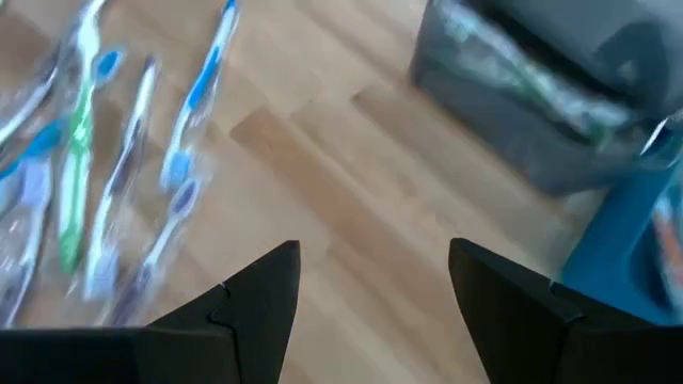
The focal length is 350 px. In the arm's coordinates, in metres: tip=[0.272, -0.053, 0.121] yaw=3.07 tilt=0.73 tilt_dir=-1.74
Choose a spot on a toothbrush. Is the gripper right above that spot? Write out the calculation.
Toothbrush: at (178, 158)
Spot straight below the gripper: (346, 289)
Offset right in the image ≈ -0.120 m
Offset up in the image ≈ 0.086 m
Image right, in the arm's axes = (cos(yaw), sin(yaw)) = (cos(3.07), sin(3.07)) = (-0.997, 0.072)
Image up, in the arm's axes = (-sin(yaw), cos(yaw)) = (-0.072, -0.997)
Move = offset right × image right + offset up × image up = -0.120 × (-0.997, 0.072) + 0.086 × (-0.072, -0.997) = (0.113, -0.094) m
Goal = tip + move = (0.272, -0.053) + (0.113, -0.094) = (0.385, -0.147) m
Distance to move = √(0.113² + (-0.094)²) = 0.147 m
Lined up (within 0.02 m)? 0.147 ≥ 0.02, so no
